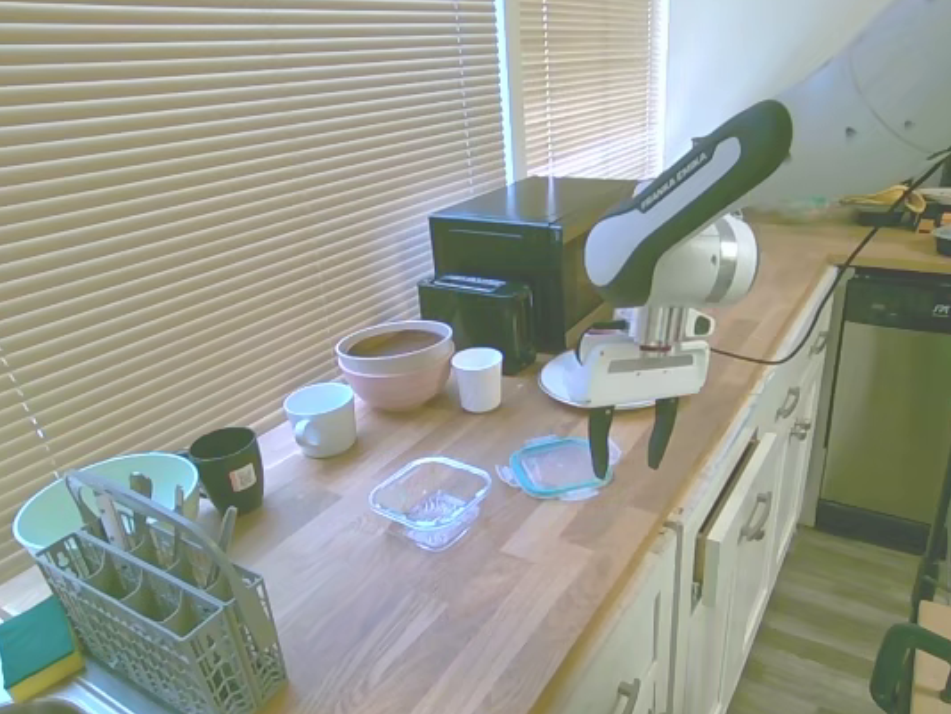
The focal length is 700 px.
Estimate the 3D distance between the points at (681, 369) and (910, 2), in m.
0.47
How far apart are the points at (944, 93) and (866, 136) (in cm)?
5.3
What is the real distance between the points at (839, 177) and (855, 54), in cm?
8.1
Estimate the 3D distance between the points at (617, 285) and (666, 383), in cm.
22.6
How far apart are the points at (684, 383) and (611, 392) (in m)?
0.12
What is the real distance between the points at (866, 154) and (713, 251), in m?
0.19
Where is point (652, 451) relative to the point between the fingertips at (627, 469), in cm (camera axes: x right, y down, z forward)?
3.4, -2.1, 1.7
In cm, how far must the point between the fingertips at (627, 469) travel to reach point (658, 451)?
4.6
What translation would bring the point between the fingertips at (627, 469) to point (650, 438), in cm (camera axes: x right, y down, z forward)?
3.2, -3.7, 1.8
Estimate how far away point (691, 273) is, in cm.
66.7
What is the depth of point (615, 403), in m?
0.81
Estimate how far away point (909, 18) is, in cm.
44.0
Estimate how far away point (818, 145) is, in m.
0.50
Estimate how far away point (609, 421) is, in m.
0.82
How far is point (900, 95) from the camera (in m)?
0.46
